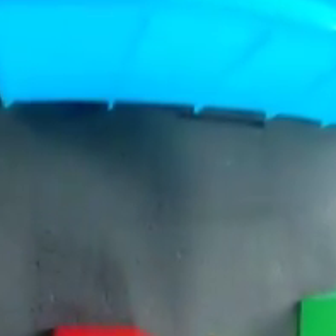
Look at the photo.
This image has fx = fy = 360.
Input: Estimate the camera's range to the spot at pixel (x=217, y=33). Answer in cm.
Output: Roughly 8.8 cm from the viewpoint.
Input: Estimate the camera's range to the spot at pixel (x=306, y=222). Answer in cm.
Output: Roughly 14.7 cm from the viewpoint.
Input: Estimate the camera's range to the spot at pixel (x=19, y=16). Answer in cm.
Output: Roughly 7.3 cm from the viewpoint.
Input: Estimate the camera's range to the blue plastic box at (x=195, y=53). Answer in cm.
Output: Roughly 9.8 cm from the viewpoint.
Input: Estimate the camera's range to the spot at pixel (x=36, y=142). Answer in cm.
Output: Roughly 12.0 cm from the viewpoint.
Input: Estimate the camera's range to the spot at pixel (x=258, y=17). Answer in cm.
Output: Roughly 8.0 cm from the viewpoint.
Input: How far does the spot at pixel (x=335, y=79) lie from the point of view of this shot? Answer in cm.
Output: Roughly 11.5 cm from the viewpoint.
